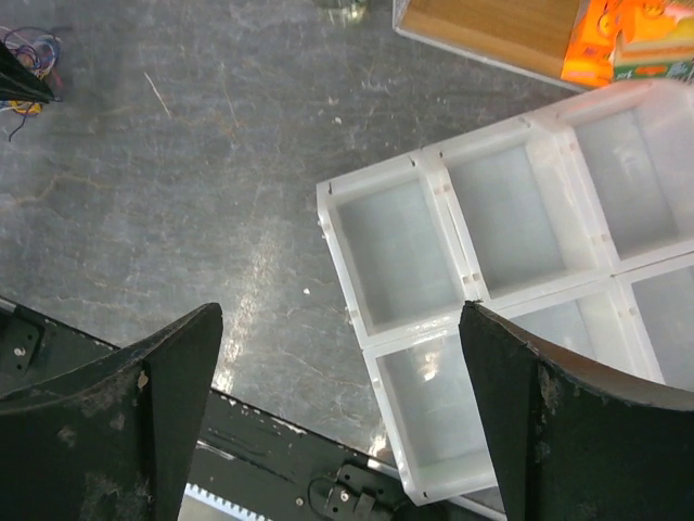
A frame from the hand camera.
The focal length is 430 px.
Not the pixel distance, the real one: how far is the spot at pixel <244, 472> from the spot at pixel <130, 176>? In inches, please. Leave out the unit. 15.2
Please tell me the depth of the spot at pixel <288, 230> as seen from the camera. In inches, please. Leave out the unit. 19.7
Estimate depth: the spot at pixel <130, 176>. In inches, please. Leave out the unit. 20.8
